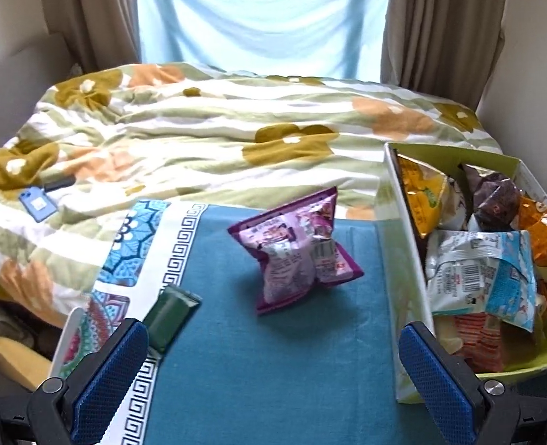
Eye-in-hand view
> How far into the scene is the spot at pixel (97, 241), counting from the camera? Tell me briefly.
About 26.7 inches from the camera.
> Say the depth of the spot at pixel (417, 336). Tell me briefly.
3.8 inches, roughly.
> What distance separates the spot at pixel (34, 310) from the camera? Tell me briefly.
The spot at pixel (34, 310) sits about 24.7 inches away.
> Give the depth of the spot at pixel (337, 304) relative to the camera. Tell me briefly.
The camera is 14.3 inches from the spot at pixel (337, 304).
